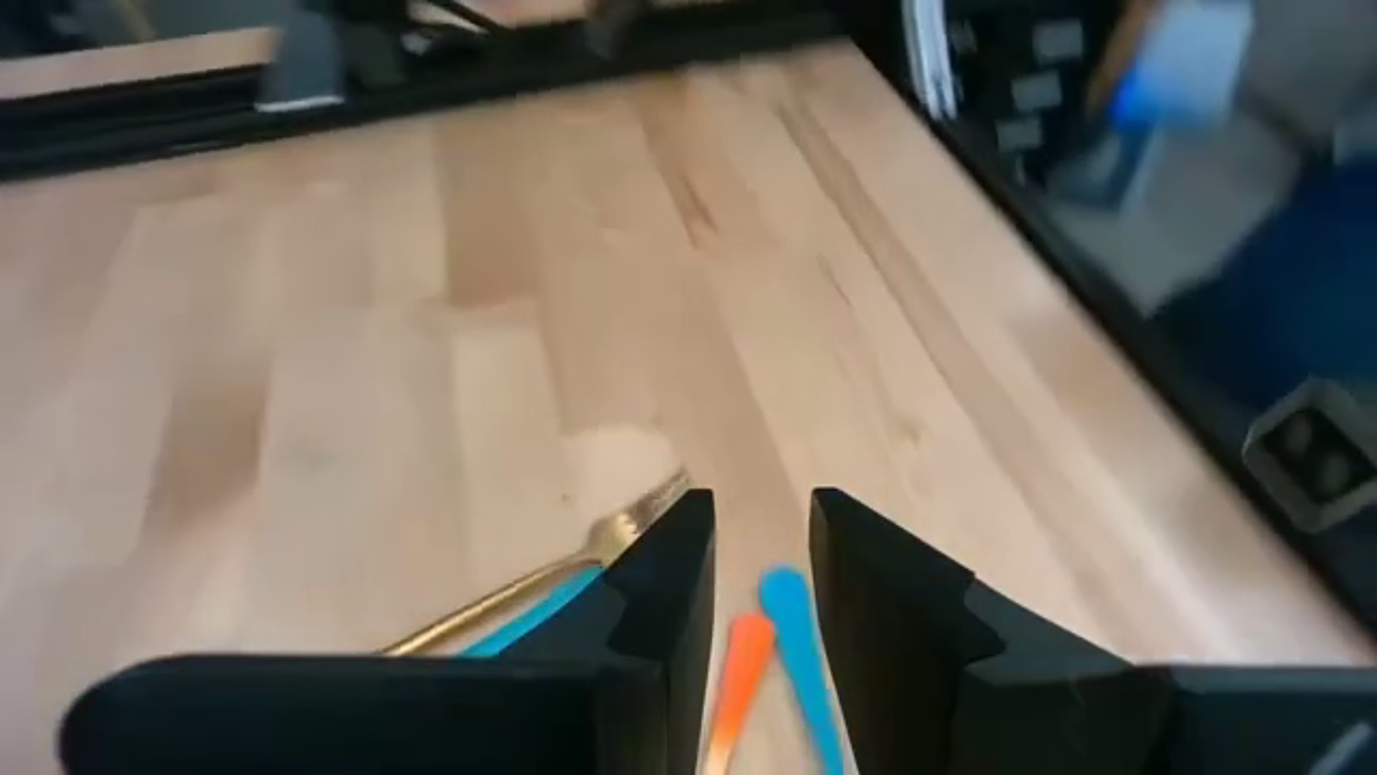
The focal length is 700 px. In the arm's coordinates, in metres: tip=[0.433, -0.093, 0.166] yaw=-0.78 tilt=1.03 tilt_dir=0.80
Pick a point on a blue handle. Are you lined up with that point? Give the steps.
Blue handle: at (792, 636)
Where the gripper would land if it went straight down: (736, 760)
Offset right in the picture ≈ 0.024 m
Offset up in the picture ≈ 0.043 m
Picture right, in the arm's axes = (cos(yaw), sin(yaw)) = (cos(-0.78), sin(-0.78)) = (0.711, -0.703)
Picture up, in the arm's axes = (-sin(yaw), cos(yaw)) = (0.703, 0.711)
Move = offset right * picture right + offset up * picture up = 0.024 * (0.711, -0.703) + 0.043 * (0.703, 0.711) = (0.047, 0.014) m
Target = tip + move = (0.433, -0.093) + (0.047, 0.014) = (0.480, -0.079) m
Length of the move = sqrt(0.047^2 + 0.014^2) = 0.049 m
Lined up (within 0.02 m)? 0.049 >= 0.02, so no
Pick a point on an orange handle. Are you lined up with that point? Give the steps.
Orange handle: at (743, 659)
Where the gripper would land if it went straight down: (736, 760)
Offset right in the picture ≈ 0.004 m
Offset up in the picture ≈ 0.034 m
Picture right, in the arm's axes = (cos(yaw), sin(yaw)) = (cos(-0.78), sin(-0.78)) = (0.711, -0.703)
Picture up, in the arm's axes = (-sin(yaw), cos(yaw)) = (0.703, 0.711)
Move = offset right * picture right + offset up * picture up = 0.004 * (0.711, -0.703) + 0.034 * (0.703, 0.711) = (0.027, 0.021) m
Target = tip + move = (0.433, -0.093) + (0.027, 0.021) = (0.460, -0.072) m
Length of the move = sqrt(0.027^2 + 0.021^2) = 0.034 m
Lined up (within 0.02 m)? 0.034 >= 0.02, so no
